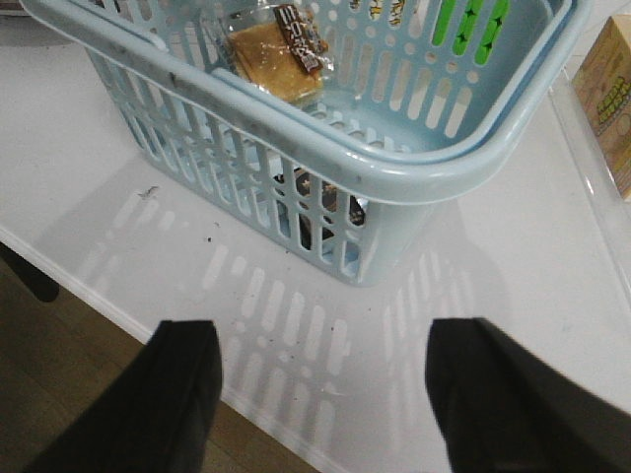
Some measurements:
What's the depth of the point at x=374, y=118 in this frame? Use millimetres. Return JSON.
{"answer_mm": 470}
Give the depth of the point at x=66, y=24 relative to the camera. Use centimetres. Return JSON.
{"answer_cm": 27.3}
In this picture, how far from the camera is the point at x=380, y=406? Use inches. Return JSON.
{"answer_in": 13.4}
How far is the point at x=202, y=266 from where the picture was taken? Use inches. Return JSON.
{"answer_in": 15.4}
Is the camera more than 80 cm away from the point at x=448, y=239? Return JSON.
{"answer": false}
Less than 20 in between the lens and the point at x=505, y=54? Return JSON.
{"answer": true}
